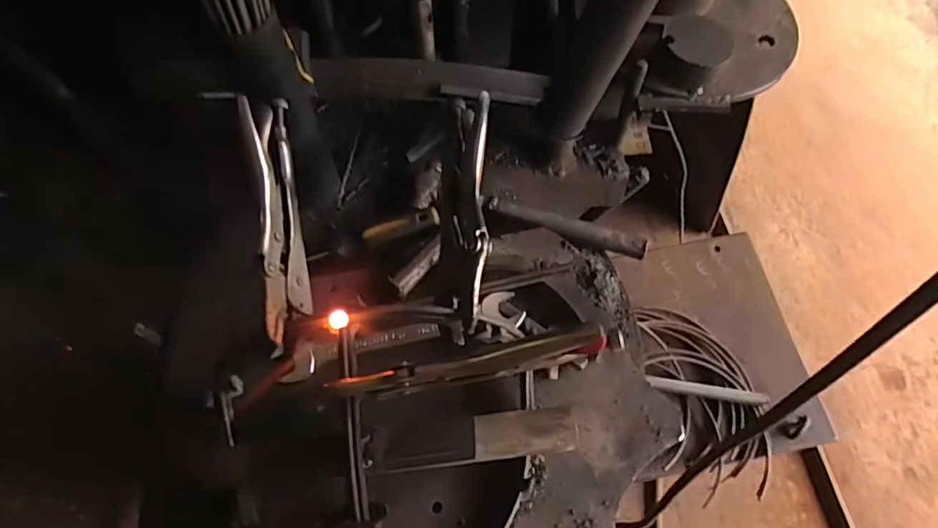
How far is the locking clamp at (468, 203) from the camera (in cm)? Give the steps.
Opposite edges: (466, 101), (466, 345)
Physical size: about 19.0 cm
Size in pixels = 345 - 101 = 244 px
Focal length: about 550 px
Depth = focal length * physical size / size in pixels = 550 * 19.0 / 244 = 42.8 cm
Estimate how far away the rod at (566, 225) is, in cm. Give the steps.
Opposite edges: (485, 203), (647, 251)
Physical size: about 16.6 cm
Size in pixels = sqrt((647 - 485)^2 + (251 - 203)^2) = 169 px
Depth = focal length * physical size / size in pixels = 550 * 16.6 / 169 = 54.0 cm
